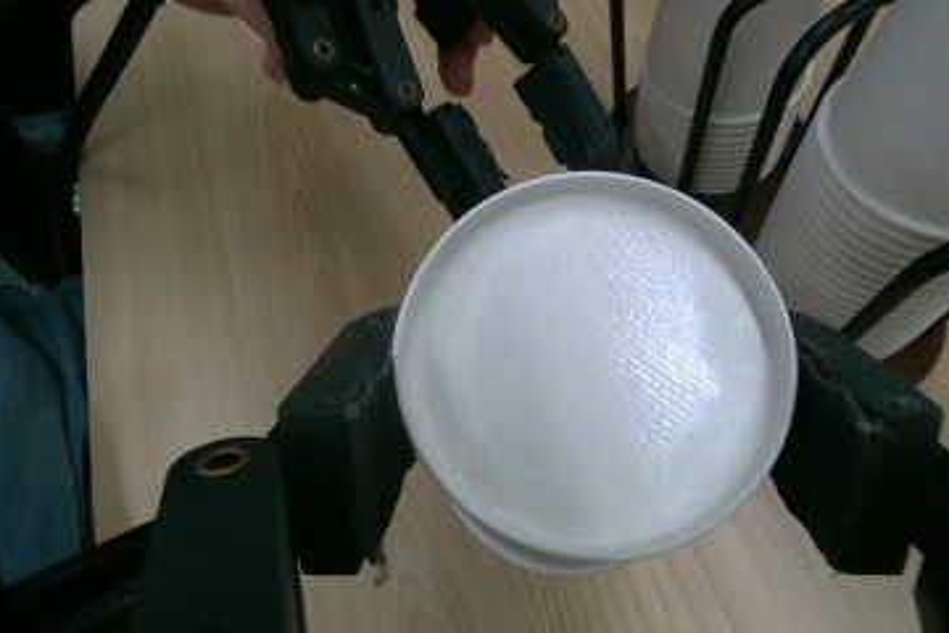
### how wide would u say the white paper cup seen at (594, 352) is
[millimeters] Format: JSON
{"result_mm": 55}

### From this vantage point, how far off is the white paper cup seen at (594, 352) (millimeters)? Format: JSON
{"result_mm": 83}

